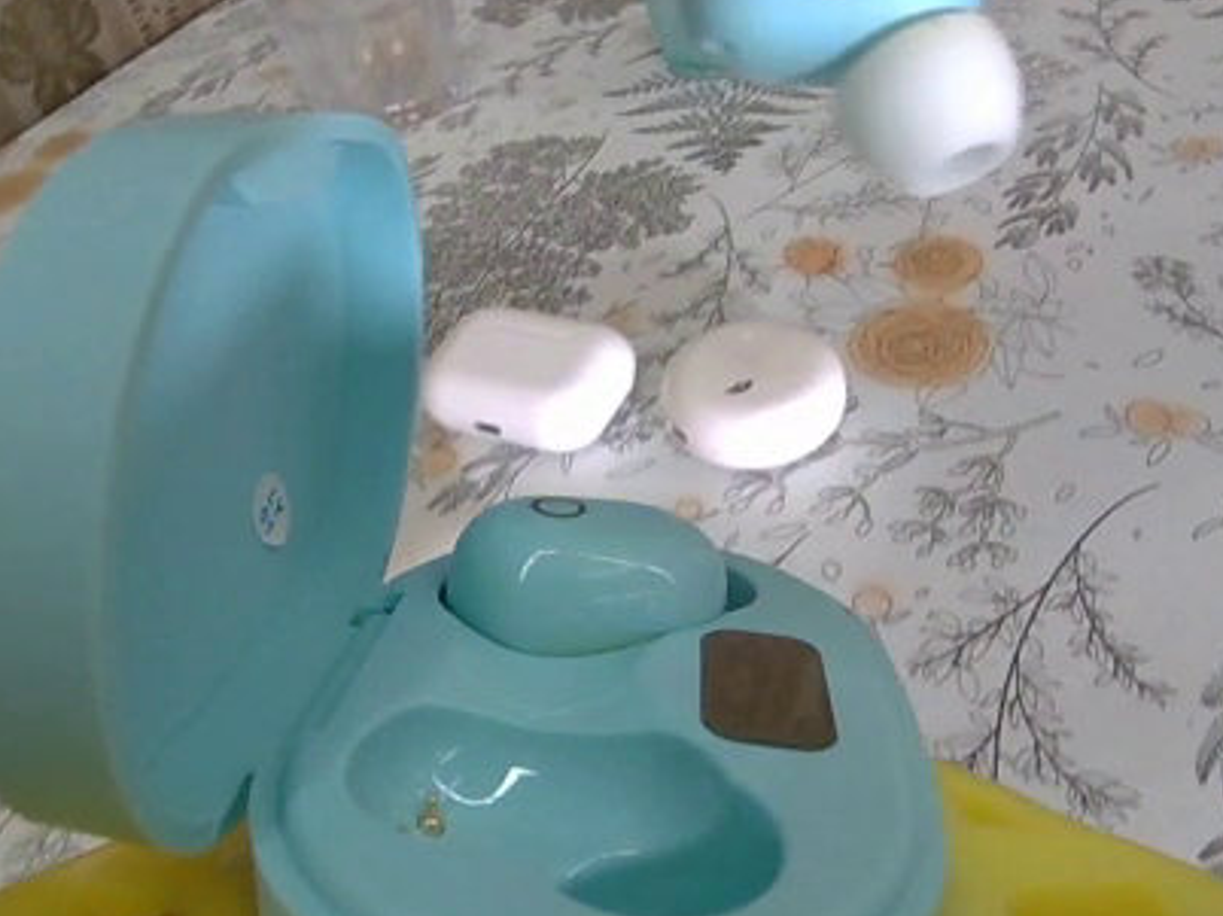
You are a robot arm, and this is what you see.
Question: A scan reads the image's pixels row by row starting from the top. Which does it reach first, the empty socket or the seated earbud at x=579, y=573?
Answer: The seated earbud

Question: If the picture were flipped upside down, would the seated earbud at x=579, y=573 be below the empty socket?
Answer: Yes

